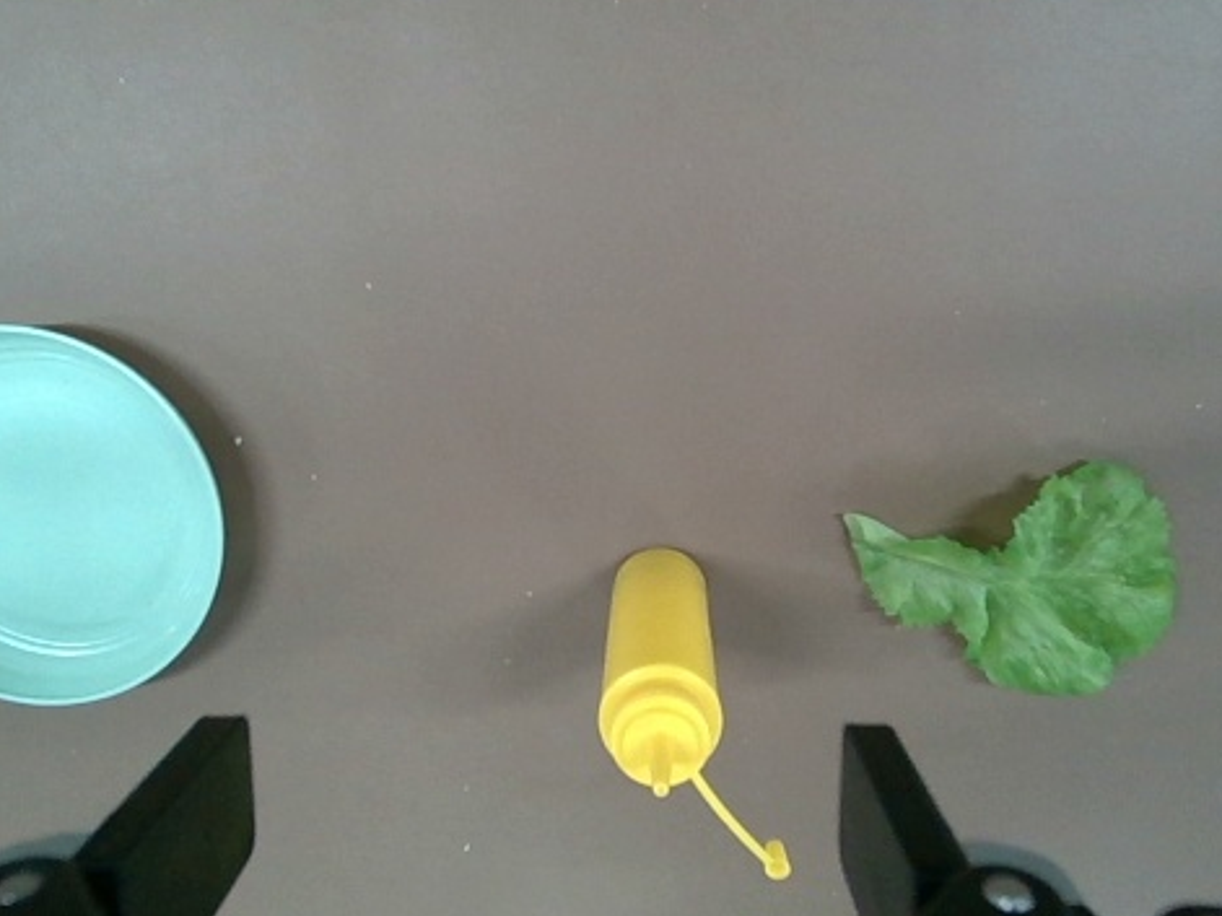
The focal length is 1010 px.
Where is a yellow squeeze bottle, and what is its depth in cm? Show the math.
Pixel: (657, 712)
Opposite edges: (604, 747), (721, 712)
Size in the image = √((721 - 604)² + (747 - 712)²) = 122 px
Actual size ≈ 4.6 cm
Depth = focal length · actual size / size in the image = 1010 · 4.6 / 122 = 38.1 cm
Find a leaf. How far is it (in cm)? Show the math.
Pixel: (1072, 598)
Opposite edges: (898, 619), (1172, 560)
Size in the image = √((1172 - 898)² + (619 - 560)²) = 280 px
Actual size ≈ 13.9 cm
Depth = focal length · actual size / size in the image = 1010 · 13.9 / 280 = 50.1 cm
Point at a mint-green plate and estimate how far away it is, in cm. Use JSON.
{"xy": [24, 499], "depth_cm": 51.4}
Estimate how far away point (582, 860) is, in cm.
55.3
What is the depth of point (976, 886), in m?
0.105
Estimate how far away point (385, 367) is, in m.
0.499
